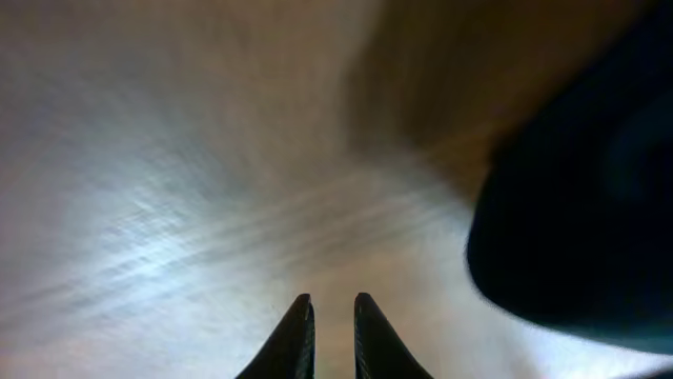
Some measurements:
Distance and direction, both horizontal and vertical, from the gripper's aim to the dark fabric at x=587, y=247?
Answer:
0.081m to the right; 0.008m up
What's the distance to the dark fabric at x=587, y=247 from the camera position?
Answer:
about 0.109m
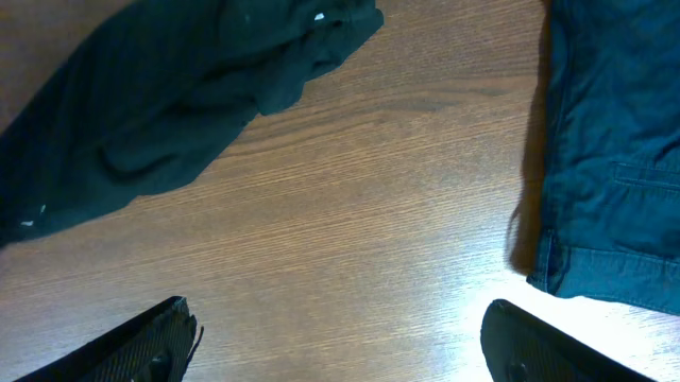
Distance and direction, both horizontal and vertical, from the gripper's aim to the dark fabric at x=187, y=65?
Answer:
0.120m to the left; 0.048m up
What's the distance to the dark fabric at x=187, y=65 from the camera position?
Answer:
about 0.273m
